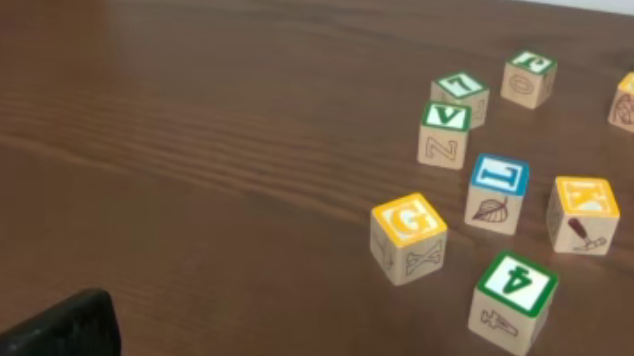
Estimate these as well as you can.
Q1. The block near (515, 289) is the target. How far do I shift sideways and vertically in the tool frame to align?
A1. 57 mm right, 113 mm down

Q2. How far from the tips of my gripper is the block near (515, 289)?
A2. 182 mm

